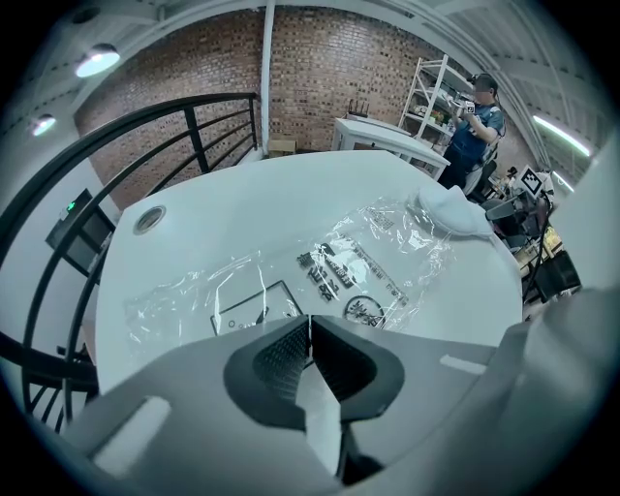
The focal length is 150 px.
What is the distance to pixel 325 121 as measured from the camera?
6.395 feet

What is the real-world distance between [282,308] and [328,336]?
5.3 centimetres

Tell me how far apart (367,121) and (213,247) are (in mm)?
2286

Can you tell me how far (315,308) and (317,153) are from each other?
1.249 feet

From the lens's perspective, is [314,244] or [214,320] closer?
[214,320]

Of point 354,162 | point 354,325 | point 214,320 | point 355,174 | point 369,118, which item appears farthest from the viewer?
point 369,118

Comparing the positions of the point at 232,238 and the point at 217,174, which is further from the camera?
the point at 217,174

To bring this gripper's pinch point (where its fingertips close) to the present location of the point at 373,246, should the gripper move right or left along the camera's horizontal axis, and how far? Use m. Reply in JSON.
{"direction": "right", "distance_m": 0.072}

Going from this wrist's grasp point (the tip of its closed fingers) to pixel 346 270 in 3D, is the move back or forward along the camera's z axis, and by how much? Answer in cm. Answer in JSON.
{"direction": "forward", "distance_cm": 4.0}

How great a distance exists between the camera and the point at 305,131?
208.5 cm

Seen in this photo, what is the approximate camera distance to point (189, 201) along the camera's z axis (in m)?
0.198

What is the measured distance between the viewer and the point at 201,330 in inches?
3.90

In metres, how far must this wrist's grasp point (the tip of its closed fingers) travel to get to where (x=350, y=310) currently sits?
0.034

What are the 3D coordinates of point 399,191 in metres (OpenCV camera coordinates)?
(0.197, -0.114, 0.281)

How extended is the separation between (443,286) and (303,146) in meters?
2.788

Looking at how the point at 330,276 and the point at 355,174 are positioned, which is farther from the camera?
the point at 355,174

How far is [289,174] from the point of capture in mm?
267

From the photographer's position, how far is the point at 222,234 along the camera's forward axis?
0.164 meters

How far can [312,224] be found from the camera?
0.189 m

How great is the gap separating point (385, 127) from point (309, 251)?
2286 millimetres

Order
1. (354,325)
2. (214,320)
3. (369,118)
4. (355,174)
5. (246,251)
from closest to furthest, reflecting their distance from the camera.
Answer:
(354,325) < (214,320) < (246,251) < (355,174) < (369,118)

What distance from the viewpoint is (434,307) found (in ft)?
0.423

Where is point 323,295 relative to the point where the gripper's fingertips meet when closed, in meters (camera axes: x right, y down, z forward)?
(0.004, -0.004, 0.022)

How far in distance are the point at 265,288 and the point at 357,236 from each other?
12.6 centimetres

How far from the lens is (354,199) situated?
0.775ft

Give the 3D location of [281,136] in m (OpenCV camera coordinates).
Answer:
(-0.484, -1.827, 2.134)

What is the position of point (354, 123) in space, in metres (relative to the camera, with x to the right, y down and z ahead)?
(0.347, -0.945, 0.933)
